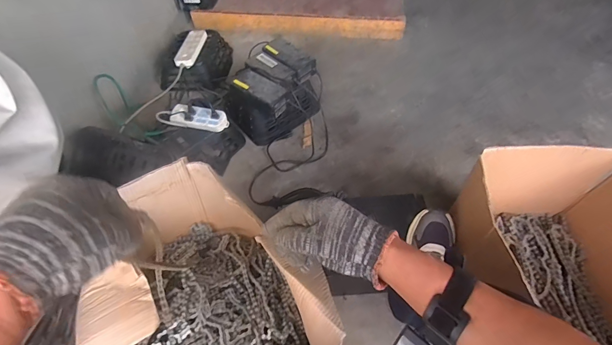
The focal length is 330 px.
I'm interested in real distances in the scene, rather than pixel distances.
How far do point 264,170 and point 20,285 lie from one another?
94.6 cm

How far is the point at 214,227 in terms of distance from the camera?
0.912 meters

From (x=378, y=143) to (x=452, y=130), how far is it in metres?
0.261

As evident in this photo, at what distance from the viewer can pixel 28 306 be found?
8.15 inches

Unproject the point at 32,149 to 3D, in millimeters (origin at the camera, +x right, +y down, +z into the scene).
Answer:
(-403, -34, 492)

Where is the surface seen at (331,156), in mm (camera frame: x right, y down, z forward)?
(91, -54, 1170)

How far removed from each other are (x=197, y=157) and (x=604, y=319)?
114.4cm

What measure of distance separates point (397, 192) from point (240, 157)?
566 millimetres

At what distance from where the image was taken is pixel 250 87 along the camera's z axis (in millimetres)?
1089

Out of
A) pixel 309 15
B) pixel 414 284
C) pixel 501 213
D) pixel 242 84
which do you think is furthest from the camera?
pixel 309 15

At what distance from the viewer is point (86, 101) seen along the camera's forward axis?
3.597ft

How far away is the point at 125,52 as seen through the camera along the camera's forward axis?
4.075 ft

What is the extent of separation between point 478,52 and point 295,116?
38.31 inches

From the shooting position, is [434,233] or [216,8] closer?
[434,233]

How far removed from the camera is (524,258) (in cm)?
76.7

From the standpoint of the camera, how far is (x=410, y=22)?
59.94 inches

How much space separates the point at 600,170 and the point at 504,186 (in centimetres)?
17.7

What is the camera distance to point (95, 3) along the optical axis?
1.097 m

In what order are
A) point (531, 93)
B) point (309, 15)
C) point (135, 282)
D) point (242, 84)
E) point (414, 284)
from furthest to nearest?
point (309, 15)
point (531, 93)
point (242, 84)
point (135, 282)
point (414, 284)

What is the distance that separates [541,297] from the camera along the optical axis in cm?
73.0

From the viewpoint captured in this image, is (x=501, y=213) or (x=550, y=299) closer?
(x=550, y=299)

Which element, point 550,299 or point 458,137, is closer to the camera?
point 550,299

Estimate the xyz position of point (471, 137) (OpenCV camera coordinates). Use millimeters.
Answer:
(581, -122, 1165)
